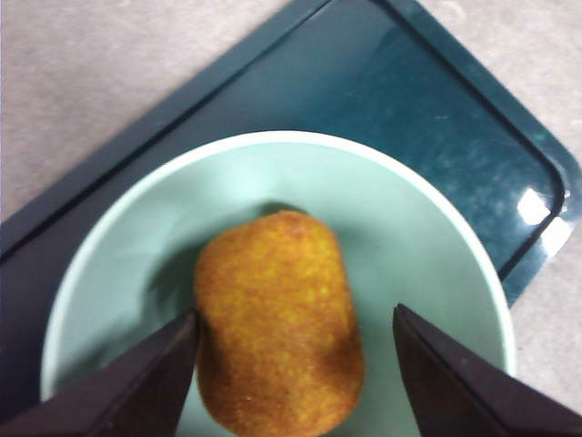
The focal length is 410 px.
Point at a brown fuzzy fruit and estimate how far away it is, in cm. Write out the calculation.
Pixel: (277, 319)
Edges: (200, 327), (357, 321)
Size in pixels = sqrt((357 - 200)^2 + (327 - 321)^2) = 157 px
Physical size: about 4.8 cm
Distance = focal length * physical size / size in pixels = 410 * 4.8 / 157 = 12.5 cm
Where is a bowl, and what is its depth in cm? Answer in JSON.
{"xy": [300, 138], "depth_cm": 12.5}
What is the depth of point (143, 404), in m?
0.09
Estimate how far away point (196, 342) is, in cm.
11.9
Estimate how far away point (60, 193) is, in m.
0.16
